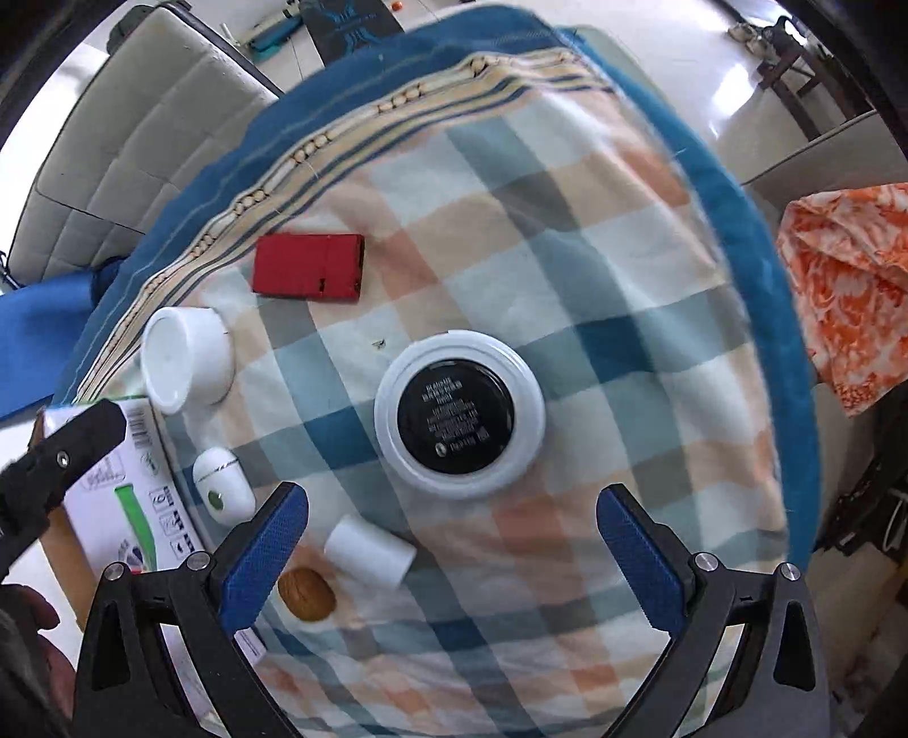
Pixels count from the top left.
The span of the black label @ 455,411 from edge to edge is 5 centimeters.
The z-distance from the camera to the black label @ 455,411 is 15 centimeters.
